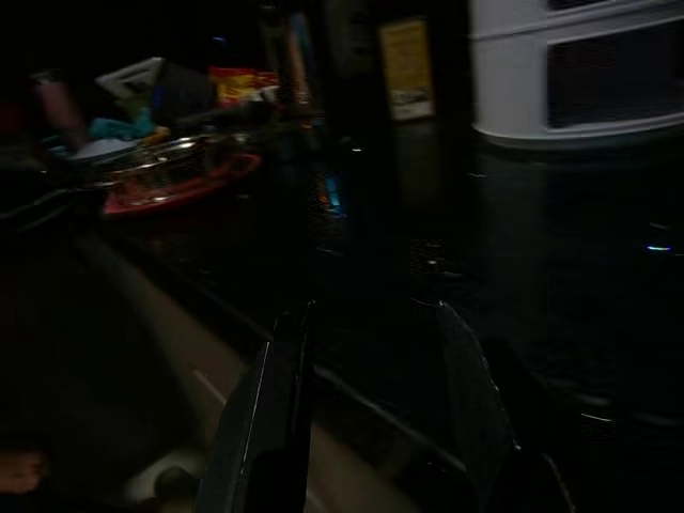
<question>How far is the point at (130, 186) from where the picture was taken in m?</question>
<answer>0.490 metres</answer>
<question>How distant is the point at (130, 186) from the point at (519, 17) in m?</question>
<answer>0.437 metres</answer>
<question>Checking: how far is the point at (270, 448) from my camera right now in m?</question>
<answer>0.067 metres</answer>
<question>How far is the point at (506, 86) from where the picture was taken in m?</question>
<answer>0.438 metres</answer>
<question>What distance is the point at (166, 252) from the camera at in m?</question>
<answer>0.385 metres</answer>
